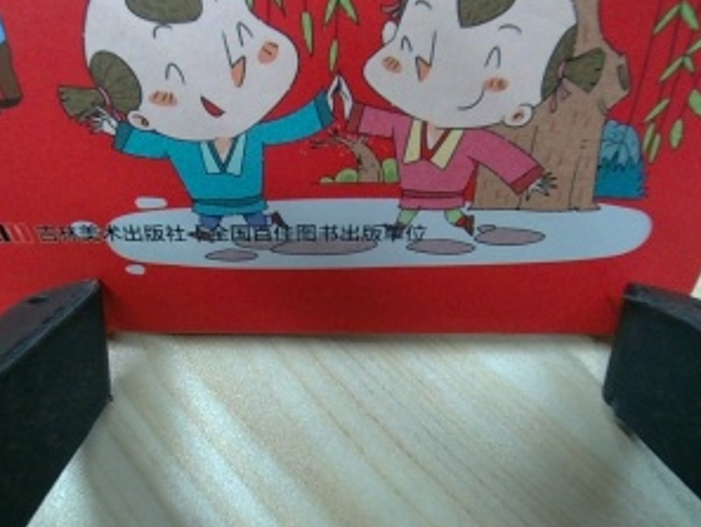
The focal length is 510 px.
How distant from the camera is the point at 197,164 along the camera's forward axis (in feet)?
0.218

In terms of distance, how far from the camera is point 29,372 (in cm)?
5.8

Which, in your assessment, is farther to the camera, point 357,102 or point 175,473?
point 175,473

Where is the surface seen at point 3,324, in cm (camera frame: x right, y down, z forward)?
(-4.5, 0.8, 6.3)

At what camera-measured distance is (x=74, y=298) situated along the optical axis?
0.071m

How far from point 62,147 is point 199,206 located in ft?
0.063

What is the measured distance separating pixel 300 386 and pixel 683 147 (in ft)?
0.222

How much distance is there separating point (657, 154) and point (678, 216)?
0.012m

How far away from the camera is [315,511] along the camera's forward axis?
83 millimetres

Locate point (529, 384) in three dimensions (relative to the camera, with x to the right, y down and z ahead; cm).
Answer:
(3.2, 2.2, 9.7)

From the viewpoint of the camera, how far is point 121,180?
0.067 m

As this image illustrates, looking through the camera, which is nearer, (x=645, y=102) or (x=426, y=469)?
(x=645, y=102)

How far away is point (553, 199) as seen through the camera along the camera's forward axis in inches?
2.90

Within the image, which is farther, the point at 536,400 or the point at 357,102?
the point at 536,400

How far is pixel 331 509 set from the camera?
8.4 centimetres

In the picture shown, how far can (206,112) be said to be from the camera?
63 millimetres

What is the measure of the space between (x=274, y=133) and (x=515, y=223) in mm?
37

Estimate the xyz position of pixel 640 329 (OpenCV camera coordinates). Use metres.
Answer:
(0.042, 0.010, 0.079)

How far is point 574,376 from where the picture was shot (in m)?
0.096

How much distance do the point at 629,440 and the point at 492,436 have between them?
2.3cm

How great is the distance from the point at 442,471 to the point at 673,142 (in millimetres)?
60
